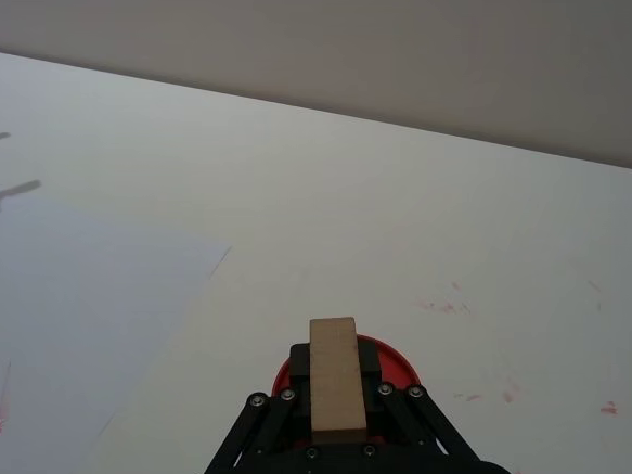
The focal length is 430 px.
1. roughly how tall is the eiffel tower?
about 330 metres
2. Is it the case that the point near (335,354) is closer to the camera than pixel (617,82)?
Yes
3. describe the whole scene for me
a white tabletop with a few reddish smudges fills most of the view, with a plain wall behind it. at the bottom, a black gripper has a light brown block between its jaws, and a round red thing sits beneath. on the left there's a pale sheet-like area and a couple of grey marks at the edge.
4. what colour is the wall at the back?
it's a greyish beige.
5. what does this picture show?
a black robot gripper with a wooden block between its jaws over a mostly bare white surface, with something round and red below the block.
